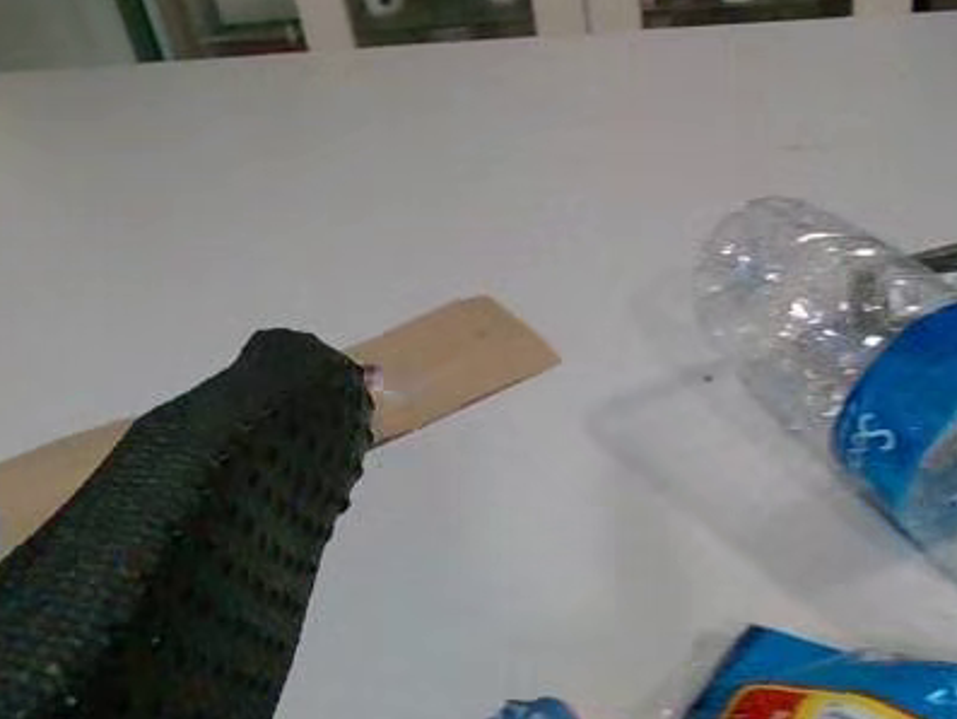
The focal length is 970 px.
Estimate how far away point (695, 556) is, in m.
0.230
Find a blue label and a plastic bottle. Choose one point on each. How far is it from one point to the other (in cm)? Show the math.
Blue label: at (948, 360), depth ~ 20.6 cm
Plastic bottle: at (869, 360), depth ~ 21.6 cm
Gap across the image ~ 1.4 cm
Depth gap = 21.6 - 20.6 = 1.0 cm
Straight-line distance = sqrt(gap across the image**2 + depth gap**2) = sqrt(1.4**2 + 1.0**2) = 1.7 cm
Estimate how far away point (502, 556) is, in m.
0.236
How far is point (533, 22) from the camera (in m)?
1.082
